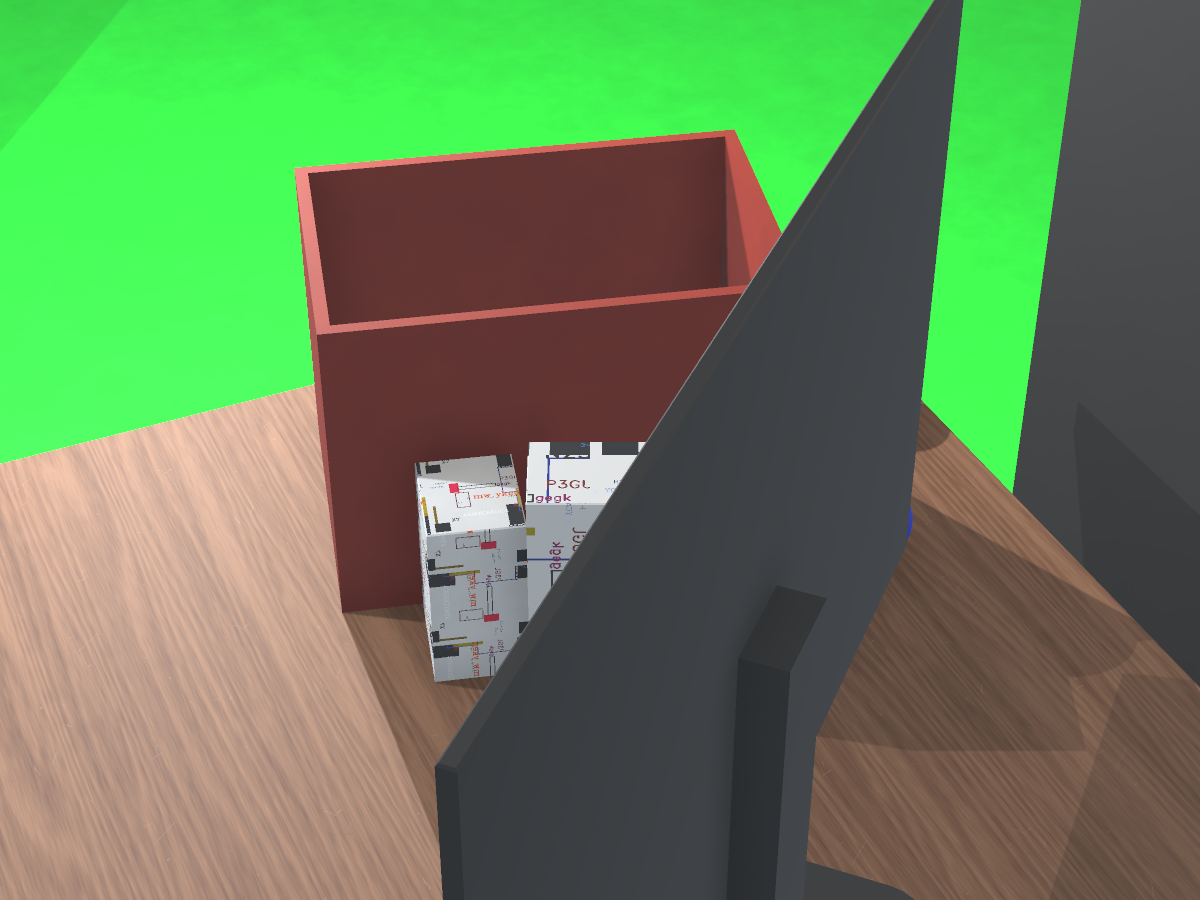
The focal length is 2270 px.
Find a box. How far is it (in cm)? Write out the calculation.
Pixel: (471, 563)
Endpoints: (467, 458), (481, 676)
Size in the image = √((481 - 467)² + (676 - 458)²) = 218 px
Physical size ≈ 13.9 cm
Distance = focal length · physical size / size in the image = 2270 · 13.9 / 218 = 144.7 cm
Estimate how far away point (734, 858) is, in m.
1.11
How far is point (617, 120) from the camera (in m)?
3.29
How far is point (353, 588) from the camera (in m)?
1.47
